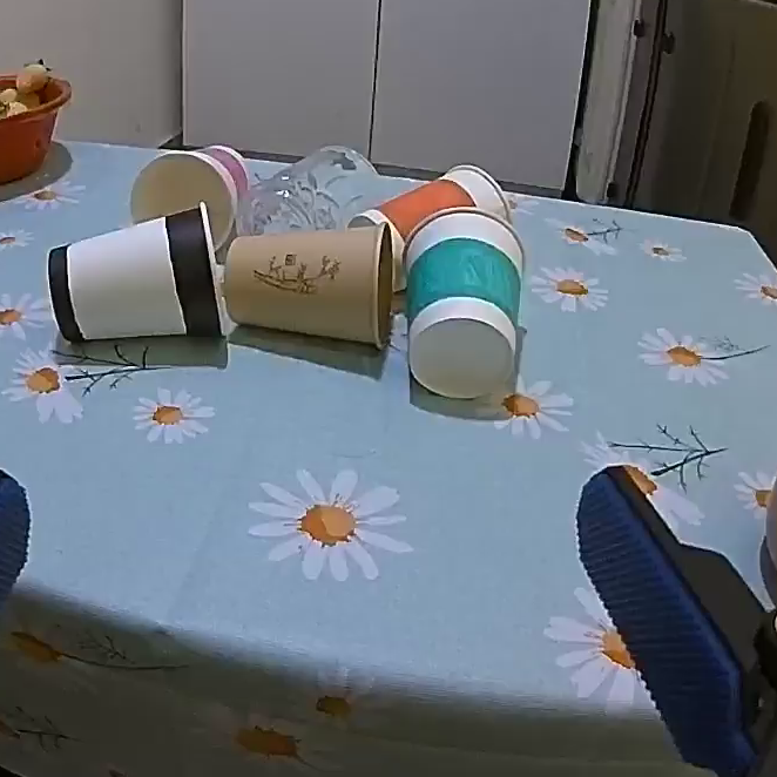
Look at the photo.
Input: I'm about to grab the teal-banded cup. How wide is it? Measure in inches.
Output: 2.3
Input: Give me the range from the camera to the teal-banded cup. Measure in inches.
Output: 14.8
